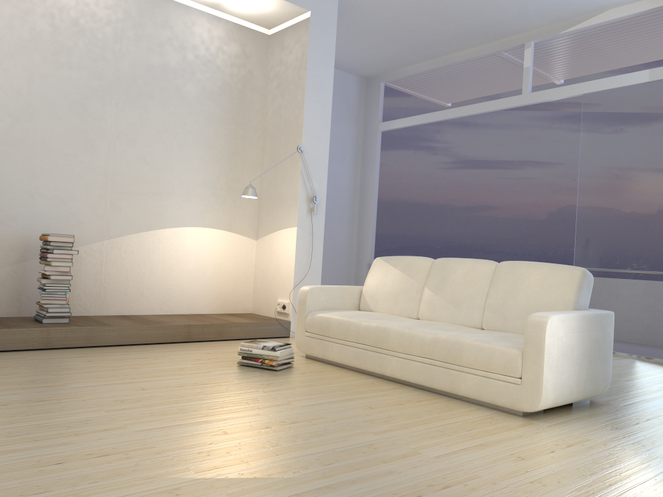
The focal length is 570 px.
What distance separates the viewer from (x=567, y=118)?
1134 cm

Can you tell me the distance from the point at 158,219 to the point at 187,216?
11.8 inches

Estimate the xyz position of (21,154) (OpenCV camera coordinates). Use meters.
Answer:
(-2.53, -0.76, 4.69)

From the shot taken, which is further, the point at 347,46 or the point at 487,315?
the point at 347,46

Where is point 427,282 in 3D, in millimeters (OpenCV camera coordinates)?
(736, 262, 4428)

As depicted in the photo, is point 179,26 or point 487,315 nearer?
point 487,315

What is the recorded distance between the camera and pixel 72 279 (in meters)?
4.97

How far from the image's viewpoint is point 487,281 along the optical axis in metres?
4.04

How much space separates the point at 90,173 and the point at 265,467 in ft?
12.4

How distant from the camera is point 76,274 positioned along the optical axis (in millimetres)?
4991

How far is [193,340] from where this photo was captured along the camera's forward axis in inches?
195

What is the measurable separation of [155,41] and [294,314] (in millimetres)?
2907

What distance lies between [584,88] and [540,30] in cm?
96

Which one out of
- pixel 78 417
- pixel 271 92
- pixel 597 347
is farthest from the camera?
pixel 271 92

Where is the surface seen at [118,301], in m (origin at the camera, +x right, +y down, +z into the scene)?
(-1.94, 0.49, 5.24)

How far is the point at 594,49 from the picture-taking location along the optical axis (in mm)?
6879

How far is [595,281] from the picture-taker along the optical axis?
19.6ft

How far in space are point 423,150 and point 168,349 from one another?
8.41 meters

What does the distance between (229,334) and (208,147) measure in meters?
1.91

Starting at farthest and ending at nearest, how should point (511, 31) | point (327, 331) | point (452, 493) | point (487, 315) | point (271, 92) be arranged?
point (511, 31)
point (271, 92)
point (327, 331)
point (487, 315)
point (452, 493)

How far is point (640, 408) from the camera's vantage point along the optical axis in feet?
11.5

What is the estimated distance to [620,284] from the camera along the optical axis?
5.80m

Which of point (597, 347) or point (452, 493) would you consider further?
point (597, 347)
